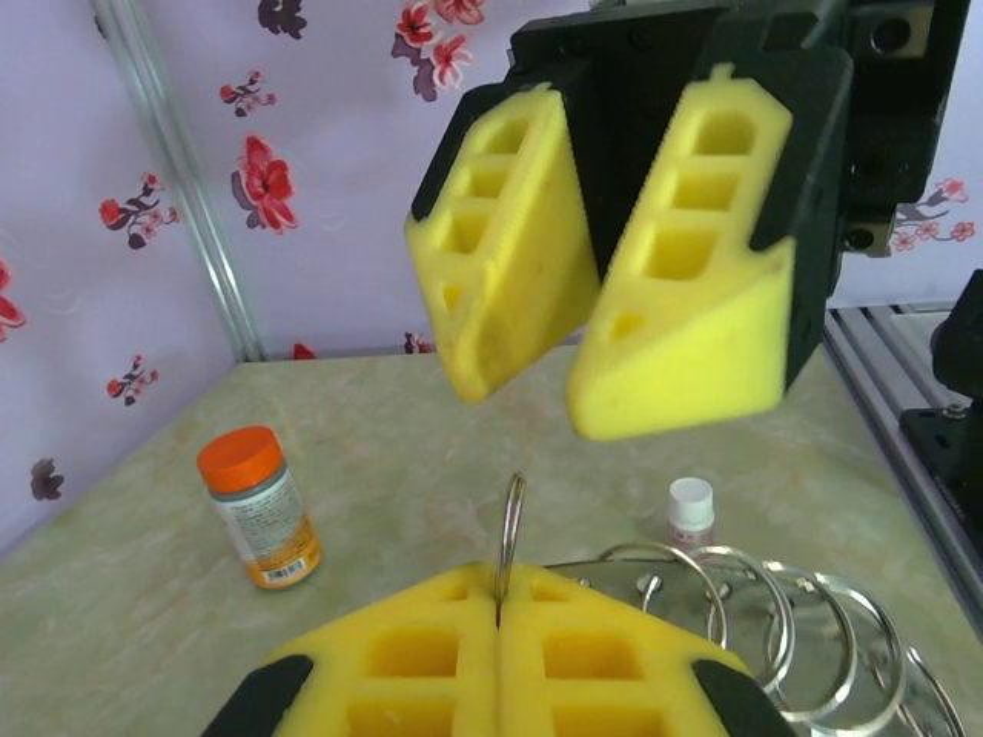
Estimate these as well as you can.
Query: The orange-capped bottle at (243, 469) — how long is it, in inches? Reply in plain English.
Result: Looks like 4.5 inches.
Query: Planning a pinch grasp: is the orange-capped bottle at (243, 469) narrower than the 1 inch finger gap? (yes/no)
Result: No
